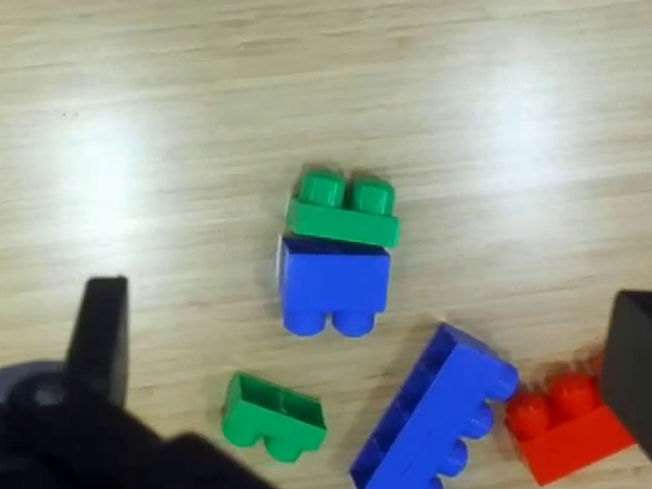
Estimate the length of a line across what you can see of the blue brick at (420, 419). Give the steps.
True size ≈ 6.0 cm
Endpoints: (392, 402), (465, 448)
Size in pixels = √((465 − 392)² + (448 − 402)²) = 86 px
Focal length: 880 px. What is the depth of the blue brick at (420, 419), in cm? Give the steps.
Depth = focal length × true size ÷ size in pixels = 880 × 6.0 ÷ 86 = 61.4 cm
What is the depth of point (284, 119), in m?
0.546
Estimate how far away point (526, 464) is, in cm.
59.9
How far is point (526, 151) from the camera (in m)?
0.566
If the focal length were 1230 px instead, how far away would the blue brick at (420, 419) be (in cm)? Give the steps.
Depth = focal length × true size ÷ size in pixels = 1230 × 6.0 ÷ 86 = 85.8 cm
